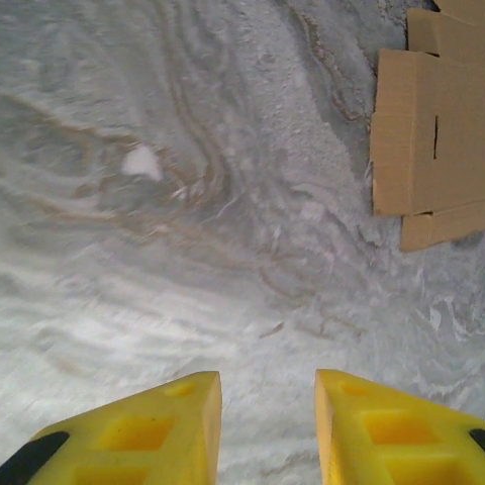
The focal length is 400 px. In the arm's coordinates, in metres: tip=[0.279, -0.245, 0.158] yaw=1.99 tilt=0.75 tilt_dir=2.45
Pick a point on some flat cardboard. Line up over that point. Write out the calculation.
Flat cardboard: pixel (454, 132)
Going straight down, the gripper lands at: (87, 282)
Gap right in the image ≈ 0.345 m
Gap up in the image ≈ 0.103 m
Image right, in the arm's axes = (cos(yaw), sin(yaw)) = (cos(1.99), sin(1.99)) = (-0.407, 0.913)
Image up, in the arm's axes = (-sin(yaw), cos(yaw)) = (-0.913, -0.407)
Move = gap right × image right + gap up × image up = 0.345 × (-0.407, 0.913) + 0.103 × (-0.913, -0.407) = (-0.234, 0.273) m
Goal = tip + move = (0.279, -0.245) + (-0.234, 0.273) = (0.045, 0.028) m
Distance to move = √((-0.234)² + 0.273²) = 0.360 m
Lined up before moving (within 0.02 m)? 0.360 ≥ 0.02, so no
